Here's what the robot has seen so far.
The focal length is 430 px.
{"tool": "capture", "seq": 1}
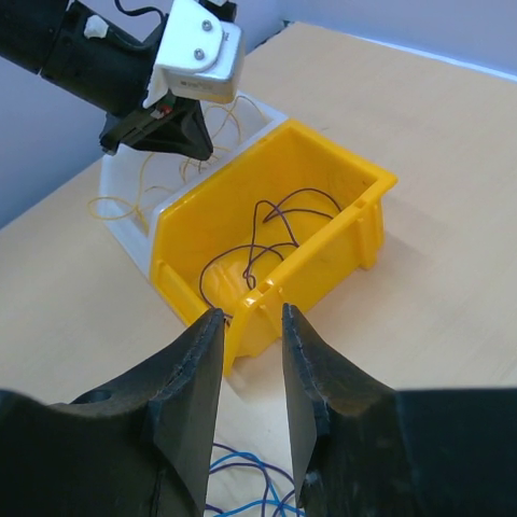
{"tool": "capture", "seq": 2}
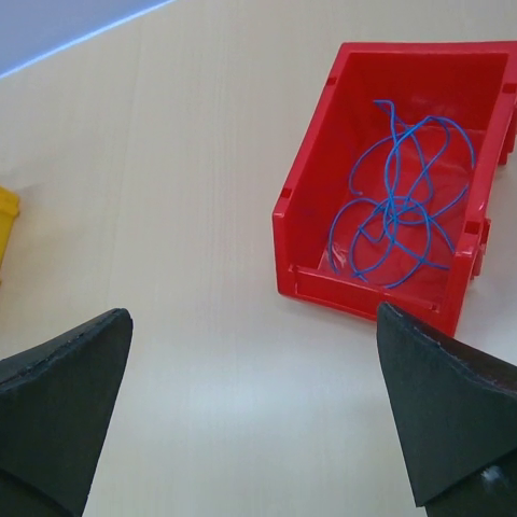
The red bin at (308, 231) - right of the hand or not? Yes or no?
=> Yes.
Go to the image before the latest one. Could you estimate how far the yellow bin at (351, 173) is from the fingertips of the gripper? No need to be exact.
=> 205 mm away.
